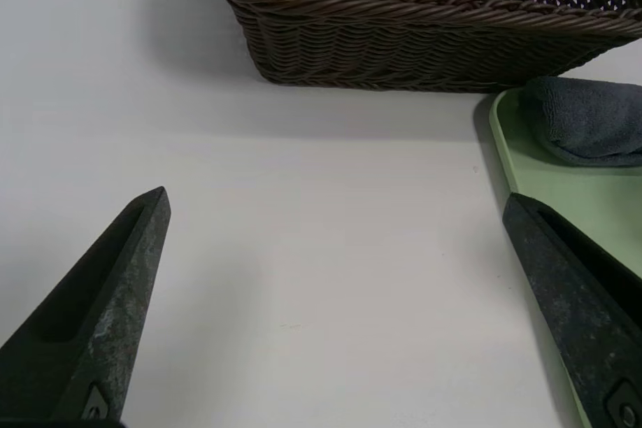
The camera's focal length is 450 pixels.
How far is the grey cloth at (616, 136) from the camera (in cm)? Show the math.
True size ~ 5.7 cm
Opposite edges: (614, 166), (622, 84)
Size in the image = sqrt((622 - 614)**2 + (166 - 84)**2) = 82 px
Depth = focal length * true size / size in the image = 450 * 5.7 / 82 = 31.3 cm
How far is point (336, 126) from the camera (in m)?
0.33
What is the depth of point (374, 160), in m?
0.31
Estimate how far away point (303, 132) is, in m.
0.32
